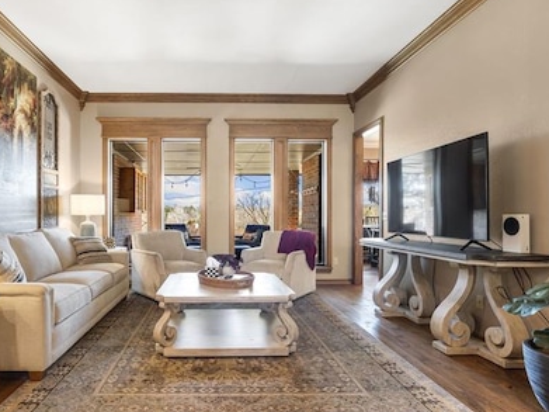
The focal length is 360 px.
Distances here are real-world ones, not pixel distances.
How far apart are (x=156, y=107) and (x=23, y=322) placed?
409 centimetres

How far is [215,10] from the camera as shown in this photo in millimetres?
3223

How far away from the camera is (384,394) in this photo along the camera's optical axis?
222 centimetres

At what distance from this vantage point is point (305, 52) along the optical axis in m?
4.22

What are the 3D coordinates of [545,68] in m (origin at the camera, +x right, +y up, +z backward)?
(1.76, 0.91, -2.75)

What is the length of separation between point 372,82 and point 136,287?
4105 millimetres

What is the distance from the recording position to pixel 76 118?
5089 millimetres

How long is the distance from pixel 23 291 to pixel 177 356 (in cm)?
113

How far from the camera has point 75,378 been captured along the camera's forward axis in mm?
2109

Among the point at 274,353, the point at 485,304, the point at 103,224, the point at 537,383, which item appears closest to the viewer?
the point at 537,383

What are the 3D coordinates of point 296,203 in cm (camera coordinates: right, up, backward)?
(31, 4, -603)

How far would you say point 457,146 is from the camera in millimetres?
3164

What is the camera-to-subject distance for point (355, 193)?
584cm

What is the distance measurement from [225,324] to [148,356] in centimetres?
85

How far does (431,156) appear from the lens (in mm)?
3446

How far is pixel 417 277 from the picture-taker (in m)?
3.85

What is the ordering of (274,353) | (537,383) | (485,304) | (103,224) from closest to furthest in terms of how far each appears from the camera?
(537,383) → (274,353) → (485,304) → (103,224)

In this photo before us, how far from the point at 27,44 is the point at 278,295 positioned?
12.1 feet

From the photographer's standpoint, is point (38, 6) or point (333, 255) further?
point (333, 255)

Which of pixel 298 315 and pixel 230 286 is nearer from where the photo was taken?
pixel 230 286

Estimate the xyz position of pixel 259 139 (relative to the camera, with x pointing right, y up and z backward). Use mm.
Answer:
(-294, 1037, -5757)

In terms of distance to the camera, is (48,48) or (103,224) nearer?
(48,48)

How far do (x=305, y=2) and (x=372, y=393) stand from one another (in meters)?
3.01
